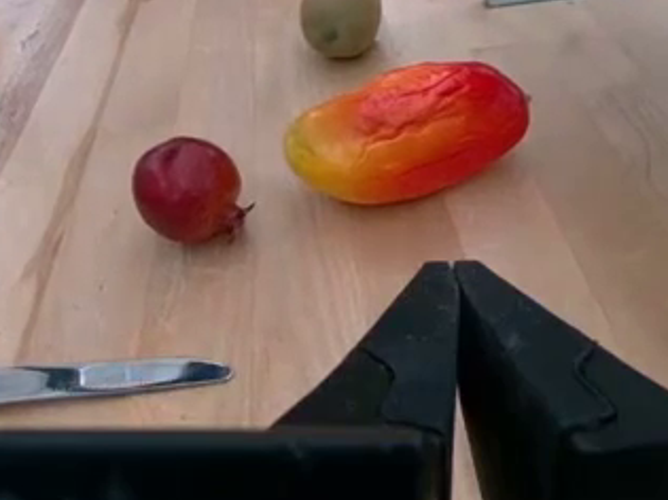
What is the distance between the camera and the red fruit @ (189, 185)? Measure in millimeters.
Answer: Approx. 304 mm
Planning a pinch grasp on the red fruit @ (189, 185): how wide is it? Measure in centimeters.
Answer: Approx. 4.7 cm
